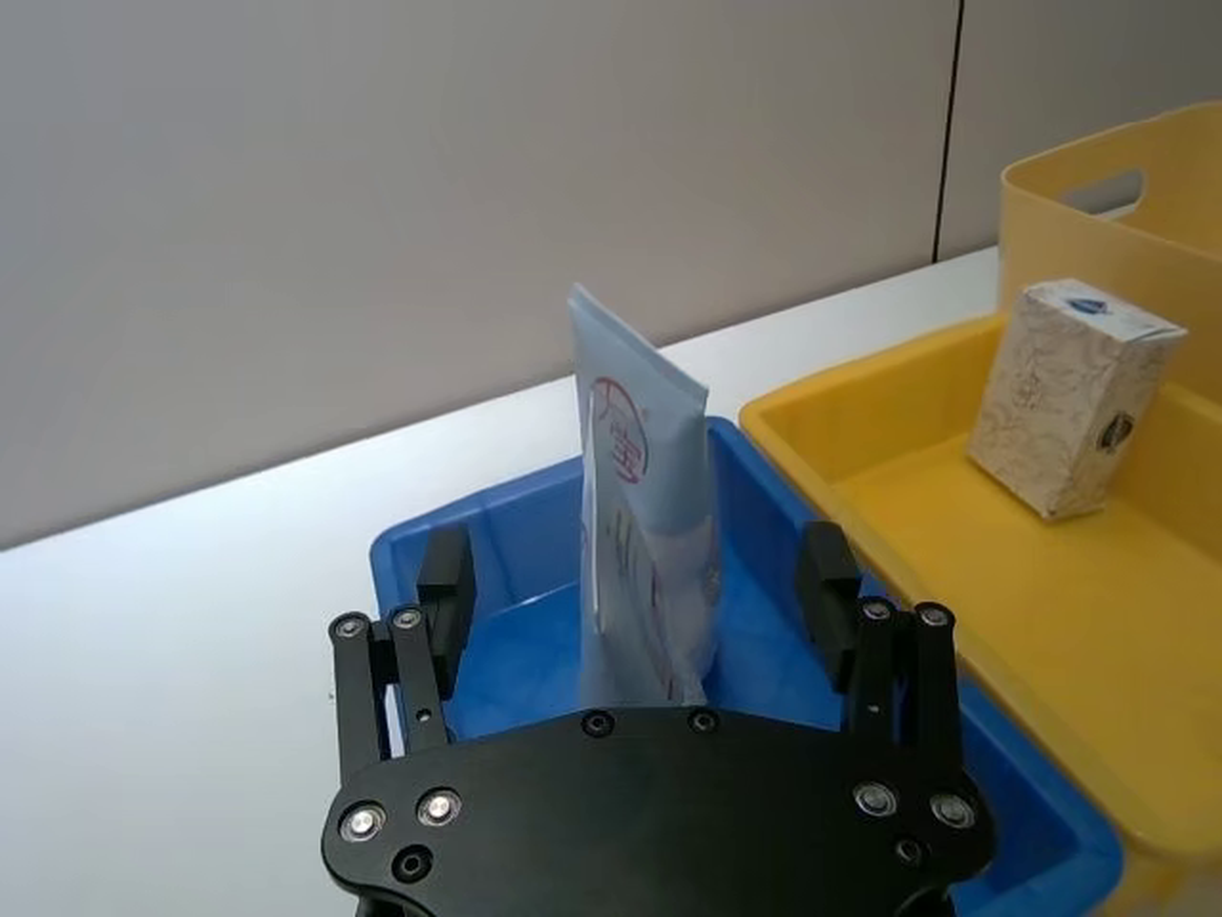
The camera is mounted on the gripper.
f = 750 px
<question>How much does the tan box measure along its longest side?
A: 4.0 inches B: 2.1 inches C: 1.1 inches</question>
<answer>A</answer>
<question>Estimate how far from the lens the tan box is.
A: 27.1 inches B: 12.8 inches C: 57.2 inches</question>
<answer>B</answer>
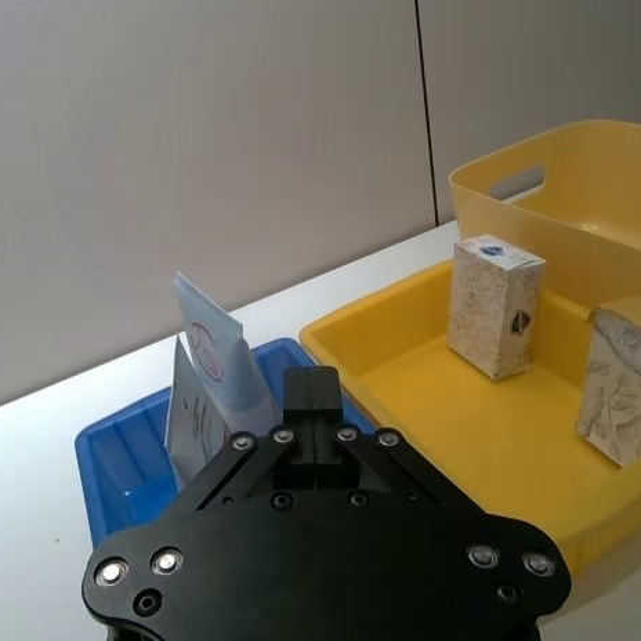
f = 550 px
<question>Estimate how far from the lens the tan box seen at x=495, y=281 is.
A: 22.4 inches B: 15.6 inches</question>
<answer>B</answer>
